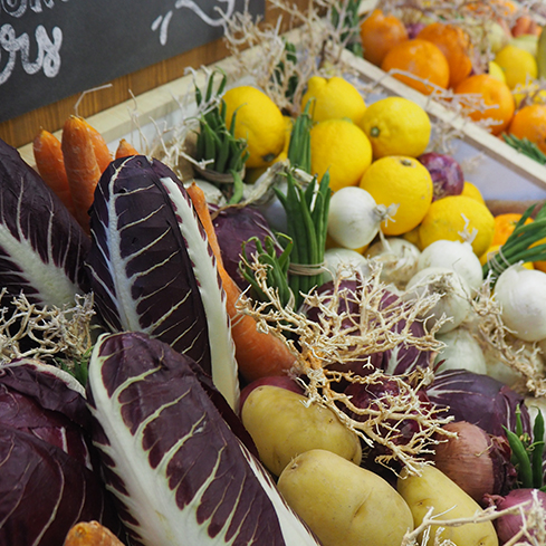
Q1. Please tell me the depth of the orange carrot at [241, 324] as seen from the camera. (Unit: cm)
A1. The orange carrot at [241, 324] appears at a camera distance of 60.1 cm.

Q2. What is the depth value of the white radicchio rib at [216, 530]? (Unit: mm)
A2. The depth of the white radicchio rib at [216, 530] is 434 mm.

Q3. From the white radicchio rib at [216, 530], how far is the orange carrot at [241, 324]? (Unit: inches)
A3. Straight-line distance, the white radicchio rib at [216, 530] to the orange carrot at [241, 324]: 7.6 in.

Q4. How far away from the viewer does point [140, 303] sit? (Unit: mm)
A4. The range from the camera to point [140, 303] is 511 mm.

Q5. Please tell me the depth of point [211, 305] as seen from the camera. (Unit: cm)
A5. The z-distance from the camera to point [211, 305] is 53.5 cm.

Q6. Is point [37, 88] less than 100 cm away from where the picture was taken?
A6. Yes.

